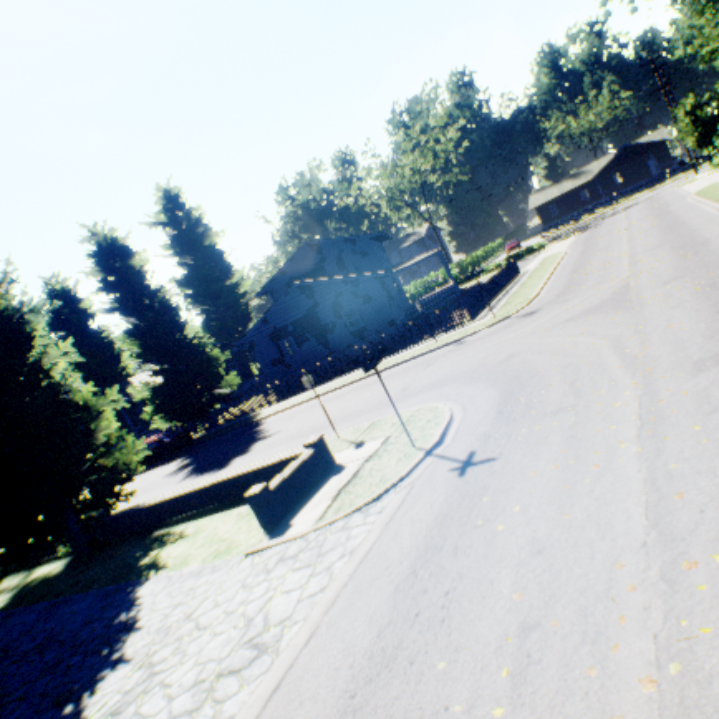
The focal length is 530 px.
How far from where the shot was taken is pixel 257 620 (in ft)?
27.3

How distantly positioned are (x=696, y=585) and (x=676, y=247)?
1950 centimetres

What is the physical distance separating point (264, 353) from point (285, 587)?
30.3m

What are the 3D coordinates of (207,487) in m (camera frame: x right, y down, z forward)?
(-4.53, 3.87, 16.47)

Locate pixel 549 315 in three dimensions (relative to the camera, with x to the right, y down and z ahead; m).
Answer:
(7.25, -1.67, 19.71)

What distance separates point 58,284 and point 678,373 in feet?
218

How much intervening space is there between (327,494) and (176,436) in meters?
23.8

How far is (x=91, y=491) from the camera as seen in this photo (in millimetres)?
17727

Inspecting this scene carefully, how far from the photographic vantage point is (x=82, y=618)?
503 inches

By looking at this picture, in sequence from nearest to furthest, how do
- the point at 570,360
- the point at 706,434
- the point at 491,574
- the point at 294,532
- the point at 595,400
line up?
1. the point at 491,574
2. the point at 706,434
3. the point at 595,400
4. the point at 294,532
5. the point at 570,360

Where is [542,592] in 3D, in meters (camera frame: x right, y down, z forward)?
(2.02, 2.55, 5.75)

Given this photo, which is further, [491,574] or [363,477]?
[363,477]

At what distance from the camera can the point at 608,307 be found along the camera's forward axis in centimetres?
1647

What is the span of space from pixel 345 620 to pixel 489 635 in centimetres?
231

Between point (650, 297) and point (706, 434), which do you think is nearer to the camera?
point (706, 434)

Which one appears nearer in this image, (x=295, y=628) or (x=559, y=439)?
(x=295, y=628)

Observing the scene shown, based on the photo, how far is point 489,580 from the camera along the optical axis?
6.41 m

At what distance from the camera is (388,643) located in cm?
626

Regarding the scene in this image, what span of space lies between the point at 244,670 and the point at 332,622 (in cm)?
129

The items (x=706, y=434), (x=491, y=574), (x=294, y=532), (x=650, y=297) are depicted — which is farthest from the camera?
(x=650, y=297)

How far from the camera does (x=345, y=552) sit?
9.06 m

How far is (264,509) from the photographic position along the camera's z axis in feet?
39.3

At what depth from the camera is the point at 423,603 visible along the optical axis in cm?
664
